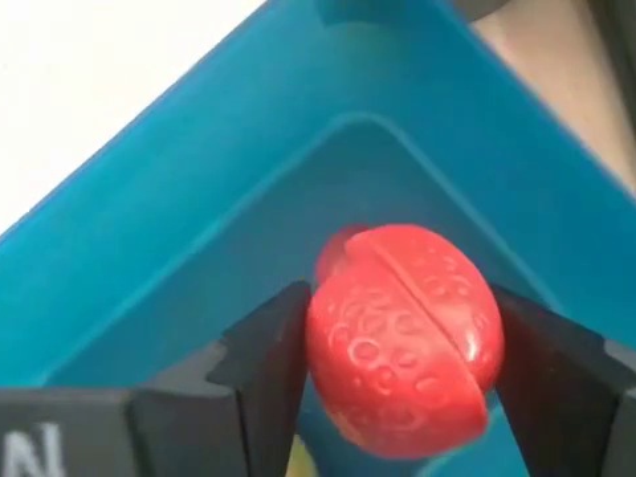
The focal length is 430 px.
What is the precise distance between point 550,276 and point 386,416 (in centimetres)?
9.2

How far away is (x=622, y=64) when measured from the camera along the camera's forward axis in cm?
14.4

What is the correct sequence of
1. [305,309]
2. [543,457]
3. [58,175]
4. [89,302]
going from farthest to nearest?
[58,175], [89,302], [305,309], [543,457]

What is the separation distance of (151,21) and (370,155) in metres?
0.101

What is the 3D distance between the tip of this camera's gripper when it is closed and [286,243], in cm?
6.0

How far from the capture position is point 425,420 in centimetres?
7.8

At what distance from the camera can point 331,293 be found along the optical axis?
0.091 meters

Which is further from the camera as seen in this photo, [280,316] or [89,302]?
[89,302]

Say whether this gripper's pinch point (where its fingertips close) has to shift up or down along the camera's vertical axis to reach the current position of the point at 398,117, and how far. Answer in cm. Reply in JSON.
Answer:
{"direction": "up", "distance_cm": 6.2}

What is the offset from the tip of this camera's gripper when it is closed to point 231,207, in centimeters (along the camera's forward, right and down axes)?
(5.1, -4.9, -3.0)

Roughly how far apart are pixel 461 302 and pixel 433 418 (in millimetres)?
22

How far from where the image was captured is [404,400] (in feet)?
0.255

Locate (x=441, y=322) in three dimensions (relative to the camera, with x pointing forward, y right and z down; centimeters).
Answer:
(8.0, 2.3, 1.6)

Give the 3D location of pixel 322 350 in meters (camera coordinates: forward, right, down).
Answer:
(0.086, 0.001, 0.022)

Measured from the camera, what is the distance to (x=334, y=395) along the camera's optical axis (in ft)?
0.281

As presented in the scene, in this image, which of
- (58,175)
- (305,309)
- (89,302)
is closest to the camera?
(305,309)

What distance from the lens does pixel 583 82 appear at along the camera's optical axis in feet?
0.486

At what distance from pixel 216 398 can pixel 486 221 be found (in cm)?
11.9

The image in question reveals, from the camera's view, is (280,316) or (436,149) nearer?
(280,316)

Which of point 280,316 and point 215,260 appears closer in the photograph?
point 280,316

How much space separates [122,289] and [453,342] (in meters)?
0.123

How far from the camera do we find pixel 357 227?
155 millimetres

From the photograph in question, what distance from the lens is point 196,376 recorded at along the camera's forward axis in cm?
6.2

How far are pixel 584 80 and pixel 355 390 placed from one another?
140 millimetres

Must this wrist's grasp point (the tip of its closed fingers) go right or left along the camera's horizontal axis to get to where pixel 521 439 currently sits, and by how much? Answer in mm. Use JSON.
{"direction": "right", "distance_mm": 22}

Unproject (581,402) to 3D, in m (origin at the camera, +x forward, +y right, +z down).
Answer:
(0.062, 0.040, 0.025)

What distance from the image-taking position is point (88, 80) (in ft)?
0.566
